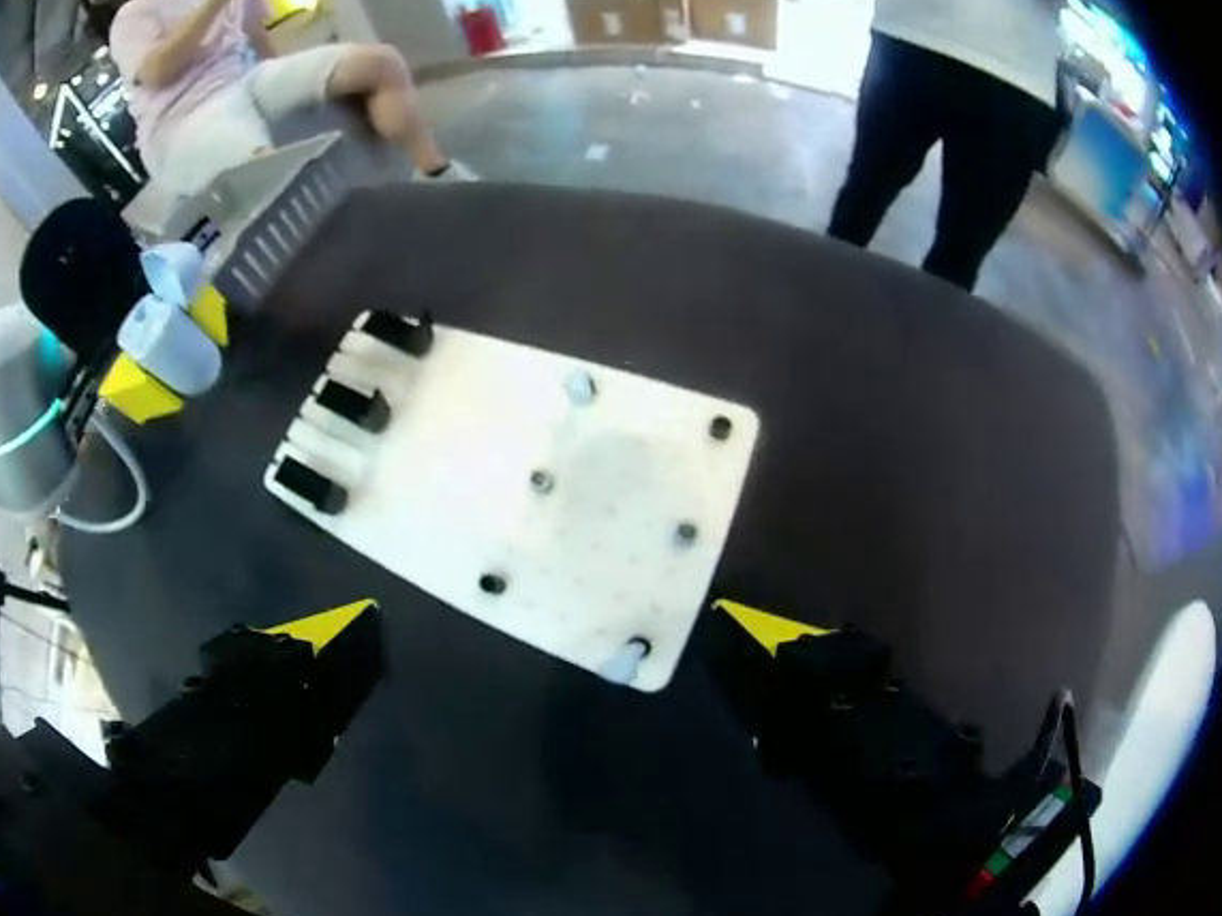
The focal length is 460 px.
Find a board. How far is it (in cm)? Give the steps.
Pixel: (529, 491)
Opposite edges: (455, 609), (557, 354)
Span in pixels = sqrt((557 - 455)**2 + (609 - 354)**2) = 275 px
Real span ~ 15.9 cm
Distance from the camera = focal length * real span / span in pixels = 460 * 15.9 / 275 = 26.6 cm
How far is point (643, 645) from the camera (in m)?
0.195
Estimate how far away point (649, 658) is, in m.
0.199
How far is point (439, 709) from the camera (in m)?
0.211
